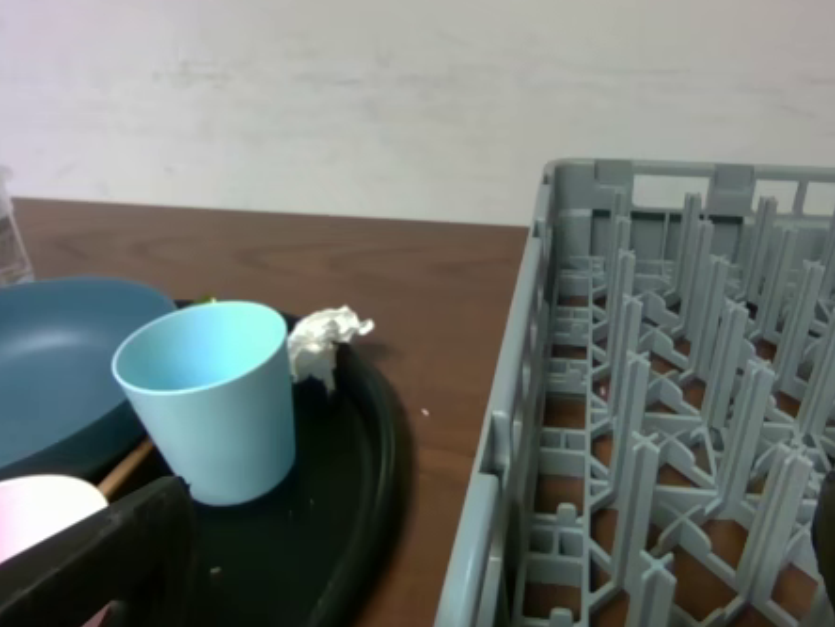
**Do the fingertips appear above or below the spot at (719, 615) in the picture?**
Above

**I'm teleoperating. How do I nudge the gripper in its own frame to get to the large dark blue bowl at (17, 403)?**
Left by 30.4 cm, down by 14.1 cm and forward by 24.2 cm

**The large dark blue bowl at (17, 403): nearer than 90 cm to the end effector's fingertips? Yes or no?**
Yes

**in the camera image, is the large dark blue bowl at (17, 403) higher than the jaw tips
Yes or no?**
Yes

